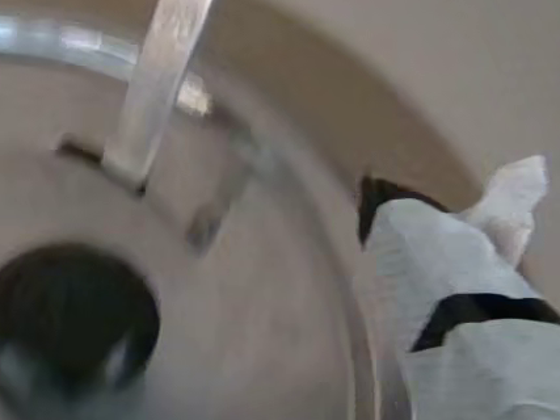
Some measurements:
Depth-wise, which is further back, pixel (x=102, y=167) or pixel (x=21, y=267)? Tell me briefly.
Pixel (x=102, y=167).
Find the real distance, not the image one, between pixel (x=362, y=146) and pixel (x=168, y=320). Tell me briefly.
About 8.3 cm apart.
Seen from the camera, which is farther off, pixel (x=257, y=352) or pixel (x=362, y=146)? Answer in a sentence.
Pixel (x=362, y=146) is the more distant one.
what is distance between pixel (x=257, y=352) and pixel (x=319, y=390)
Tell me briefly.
~1.9 cm
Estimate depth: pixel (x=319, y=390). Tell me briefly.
Roughly 23.1 cm.
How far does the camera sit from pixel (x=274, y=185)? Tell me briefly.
Roughly 26.1 cm.
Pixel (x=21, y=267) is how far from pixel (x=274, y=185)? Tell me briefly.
Roughly 8.4 cm.
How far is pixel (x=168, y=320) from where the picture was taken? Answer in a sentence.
The depth is 23.3 cm.
